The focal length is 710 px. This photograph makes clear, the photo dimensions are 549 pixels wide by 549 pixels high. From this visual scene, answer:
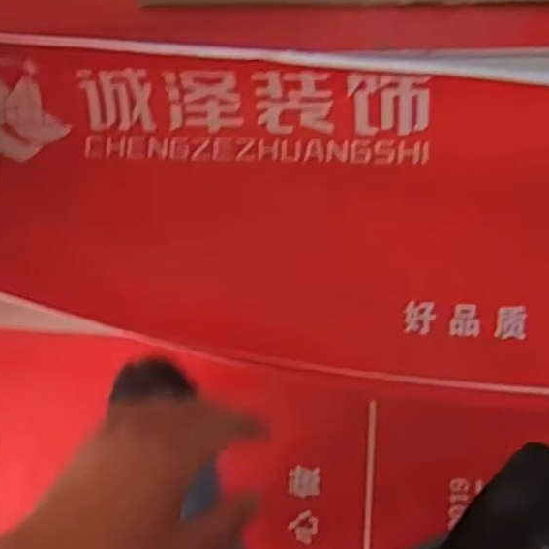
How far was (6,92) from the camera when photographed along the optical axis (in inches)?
28.99

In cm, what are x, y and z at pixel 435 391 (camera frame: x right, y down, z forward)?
(15.1, 10.9, 66.2)

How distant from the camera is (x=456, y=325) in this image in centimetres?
66.1

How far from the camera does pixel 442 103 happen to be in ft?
2.120

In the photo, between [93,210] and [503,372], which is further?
[93,210]

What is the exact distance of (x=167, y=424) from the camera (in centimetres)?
39.6

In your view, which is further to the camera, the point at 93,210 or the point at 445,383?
the point at 93,210

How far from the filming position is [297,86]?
0.666m

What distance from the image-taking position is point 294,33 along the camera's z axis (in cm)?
72.1

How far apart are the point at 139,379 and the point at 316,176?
0.272 meters

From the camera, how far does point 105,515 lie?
350 mm

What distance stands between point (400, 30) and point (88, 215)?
37.1 cm

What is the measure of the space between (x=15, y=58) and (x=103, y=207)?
172 mm

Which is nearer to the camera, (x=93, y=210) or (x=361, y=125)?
(x=361, y=125)

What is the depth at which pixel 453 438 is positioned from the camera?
2.167ft

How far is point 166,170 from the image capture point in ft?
2.404

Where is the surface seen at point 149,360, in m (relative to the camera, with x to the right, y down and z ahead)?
(-0.100, 0.069, 0.574)

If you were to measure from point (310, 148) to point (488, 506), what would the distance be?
0.393 metres

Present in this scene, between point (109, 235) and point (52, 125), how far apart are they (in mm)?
129

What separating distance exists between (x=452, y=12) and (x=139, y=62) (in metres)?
0.309

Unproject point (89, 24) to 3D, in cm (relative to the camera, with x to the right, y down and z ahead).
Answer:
(-19.1, -25.9, 73.1)
